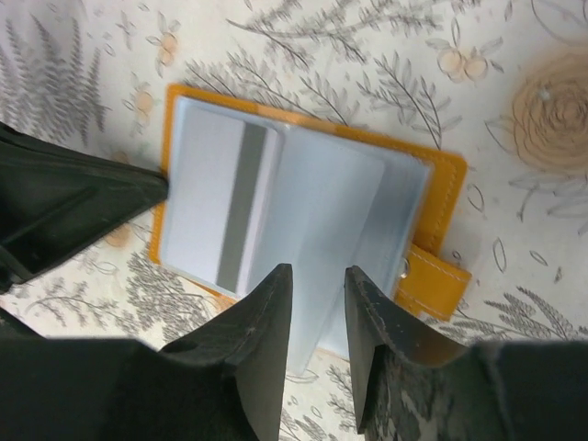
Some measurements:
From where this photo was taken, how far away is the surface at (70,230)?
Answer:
roughly 21 cm
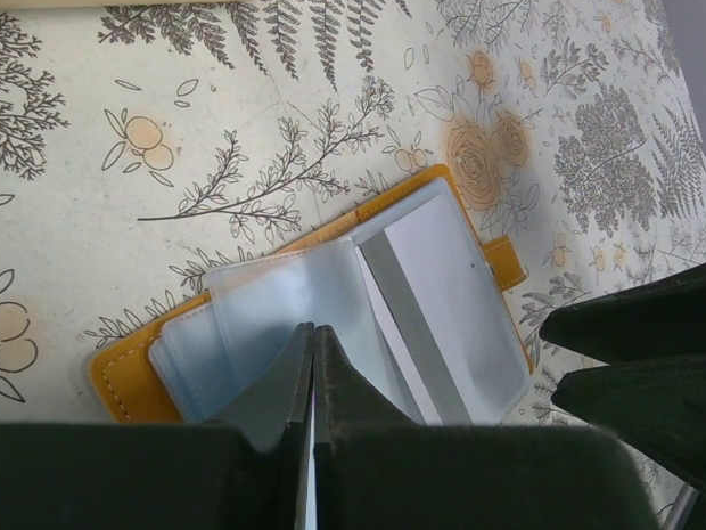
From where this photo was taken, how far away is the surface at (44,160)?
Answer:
roughly 12 cm
